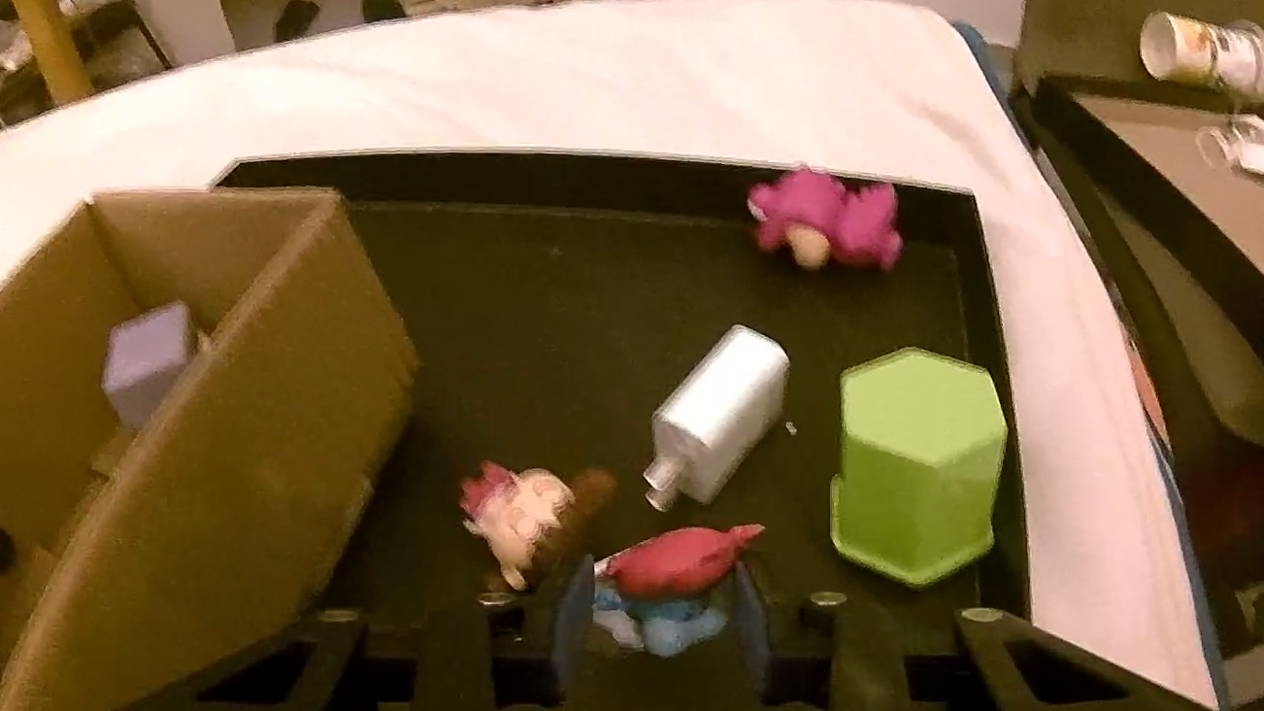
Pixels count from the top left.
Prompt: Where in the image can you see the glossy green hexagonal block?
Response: <916, 466>

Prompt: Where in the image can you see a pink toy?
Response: <824, 219>

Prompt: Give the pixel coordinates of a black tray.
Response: <546, 295>

